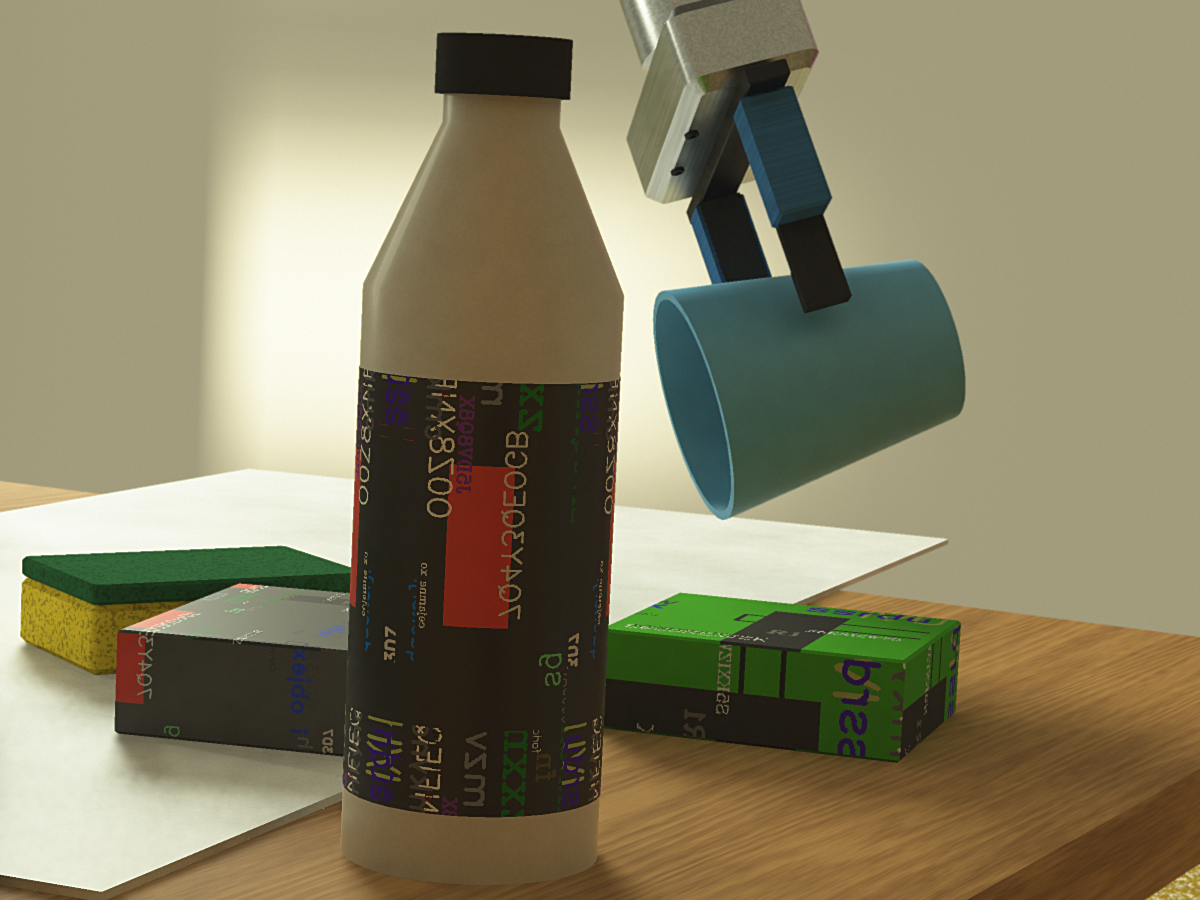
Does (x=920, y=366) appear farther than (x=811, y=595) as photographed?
No

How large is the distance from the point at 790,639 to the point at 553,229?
20.6cm

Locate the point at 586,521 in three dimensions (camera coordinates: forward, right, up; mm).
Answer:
(605, -3, -16)

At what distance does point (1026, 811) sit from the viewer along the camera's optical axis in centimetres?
69.6

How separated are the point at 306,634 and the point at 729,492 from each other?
0.847ft

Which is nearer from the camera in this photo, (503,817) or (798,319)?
(503,817)

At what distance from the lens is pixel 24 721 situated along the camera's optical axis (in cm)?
73.4

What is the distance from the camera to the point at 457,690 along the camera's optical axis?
59.7 centimetres

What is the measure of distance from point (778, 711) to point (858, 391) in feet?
0.612

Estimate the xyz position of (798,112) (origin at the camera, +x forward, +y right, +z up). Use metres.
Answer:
(0.907, 0.065, 0.110)

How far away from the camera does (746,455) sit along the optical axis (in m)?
0.904

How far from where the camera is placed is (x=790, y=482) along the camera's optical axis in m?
0.924

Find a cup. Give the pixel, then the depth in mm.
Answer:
(802,377), 906 mm

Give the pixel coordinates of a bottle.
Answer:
(484,494)

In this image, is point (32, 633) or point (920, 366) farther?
point (920, 366)

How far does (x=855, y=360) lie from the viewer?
0.912 meters

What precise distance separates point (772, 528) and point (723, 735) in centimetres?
43.4

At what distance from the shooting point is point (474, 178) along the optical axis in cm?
59.7

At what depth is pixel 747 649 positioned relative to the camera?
755 mm
